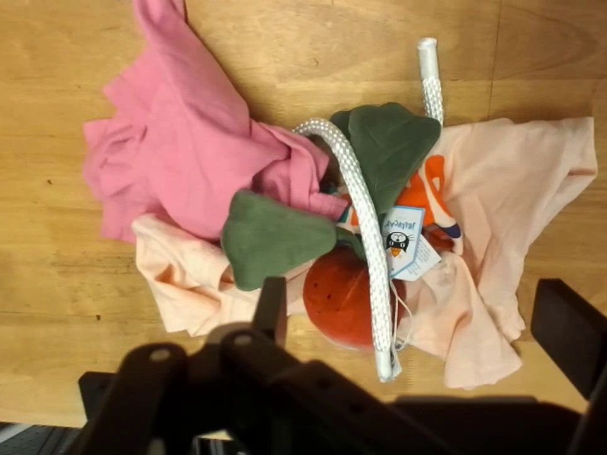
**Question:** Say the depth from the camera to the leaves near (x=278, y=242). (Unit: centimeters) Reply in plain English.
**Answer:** About 31 cm from the camera.

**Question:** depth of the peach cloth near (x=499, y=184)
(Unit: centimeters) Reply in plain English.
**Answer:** 34 cm, roughly.

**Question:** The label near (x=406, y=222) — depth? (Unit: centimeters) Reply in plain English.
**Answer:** Roughly 33 cm.

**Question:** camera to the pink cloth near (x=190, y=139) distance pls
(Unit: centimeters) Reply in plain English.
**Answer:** Its depth is about 32 cm.

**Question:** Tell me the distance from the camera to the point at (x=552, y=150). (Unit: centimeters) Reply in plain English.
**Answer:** 31 cm.

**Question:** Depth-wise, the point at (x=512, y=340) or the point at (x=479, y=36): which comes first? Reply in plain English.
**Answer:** The point at (x=479, y=36) is closer.

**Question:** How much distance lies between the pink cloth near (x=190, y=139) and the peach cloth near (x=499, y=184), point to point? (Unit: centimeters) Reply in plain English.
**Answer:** About 23 cm, straight-line.

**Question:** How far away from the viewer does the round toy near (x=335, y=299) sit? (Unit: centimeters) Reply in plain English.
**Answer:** 34 cm from the camera.

